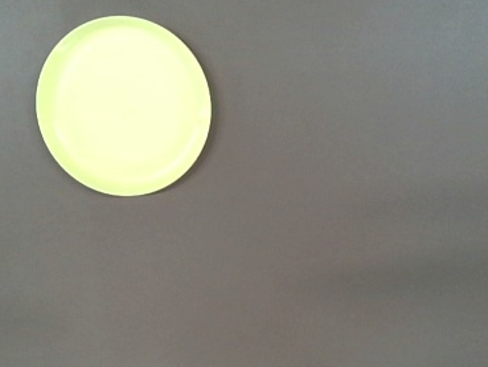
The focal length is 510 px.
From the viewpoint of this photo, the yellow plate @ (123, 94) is 55.5cm away.
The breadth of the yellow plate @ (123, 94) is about 18.8cm.
